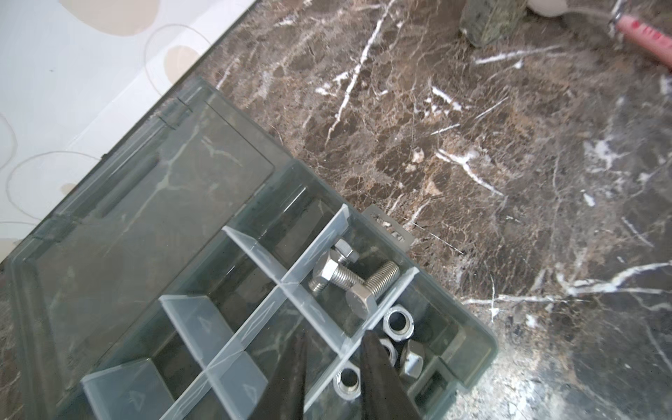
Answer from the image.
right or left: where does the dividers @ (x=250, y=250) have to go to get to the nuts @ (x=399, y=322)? right
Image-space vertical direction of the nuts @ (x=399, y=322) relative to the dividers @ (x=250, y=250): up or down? down
